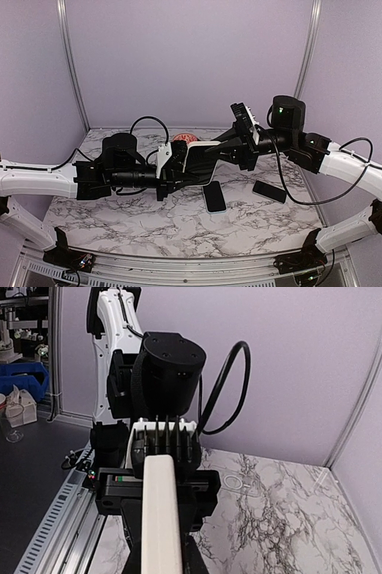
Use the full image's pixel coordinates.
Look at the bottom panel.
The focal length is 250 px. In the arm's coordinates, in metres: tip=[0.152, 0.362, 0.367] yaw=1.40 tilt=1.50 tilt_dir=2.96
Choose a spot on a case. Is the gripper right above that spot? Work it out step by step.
Case: at (160, 526)
Where the gripper would land: (162, 549)
Error right in the picture ≈ -0.004 m
Error up in the picture ≈ -0.002 m
Picture right, in the arm's axes = (cos(yaw), sin(yaw)) = (cos(1.40), sin(1.40)) = (0.170, 0.985)
Picture up, in the arm's axes = (-sin(yaw), cos(yaw)) = (-0.985, 0.170)
Move = error right × picture right + error up × picture up = -0.004 × (0.170, 0.985) + (-0.002) × (-0.985, 0.170) = (0.001, -0.004) m
Target = tip + move = (0.152, 0.362) + (0.001, -0.004) = (0.153, 0.358) m
Length of the move = √(0.001² + (-0.004)²) = 0.004 m
Lined up (within 0.02 m)? 0.004 < 0.02, so yes
